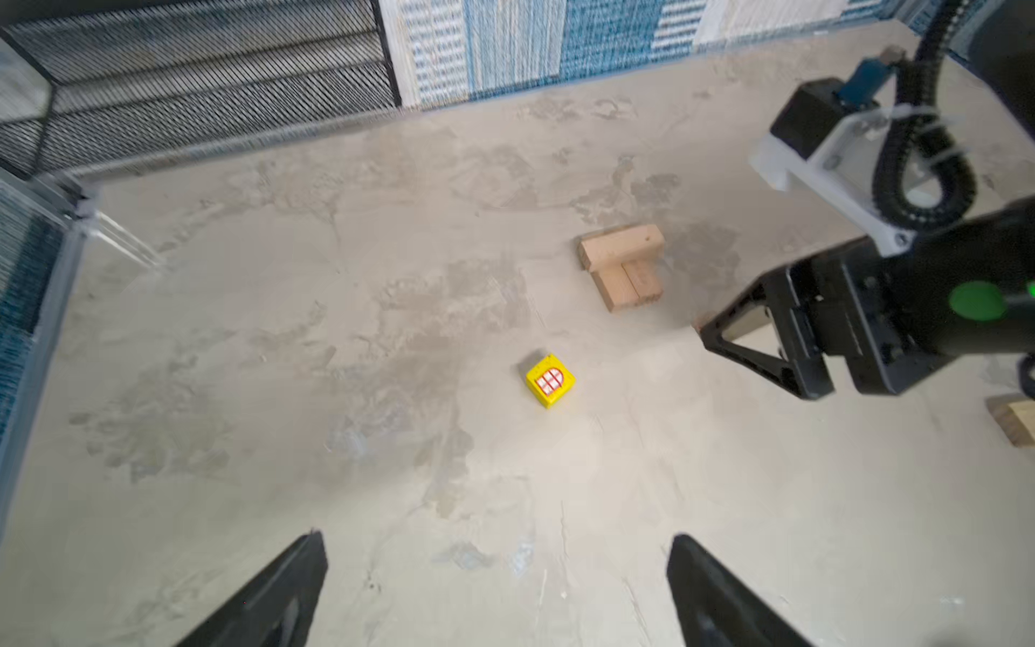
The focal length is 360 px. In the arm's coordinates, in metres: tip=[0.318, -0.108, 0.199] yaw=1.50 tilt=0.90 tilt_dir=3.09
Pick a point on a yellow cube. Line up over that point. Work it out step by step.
Yellow cube: at (547, 378)
Where the gripper would land: (500, 503)
Error right in the image ≈ 0.039 m
Error up in the image ≈ 0.084 m
Image right, in the arm's axes = (cos(yaw), sin(yaw)) = (cos(1.50), sin(1.50)) = (0.071, 0.997)
Image up, in the arm's axes = (-sin(yaw), cos(yaw)) = (-0.997, 0.071)
Move = error right × image right + error up × image up = 0.039 × (0.071, 0.997) + 0.084 × (-0.997, 0.071) = (-0.081, 0.045) m
Target = tip + move = (0.318, -0.108) + (-0.081, 0.045) = (0.237, -0.063) m
Length of the move = √((-0.081)² + 0.045²) = 0.093 m
Lined up before the move (within 0.02 m)? 0.093 ≥ 0.02, so no
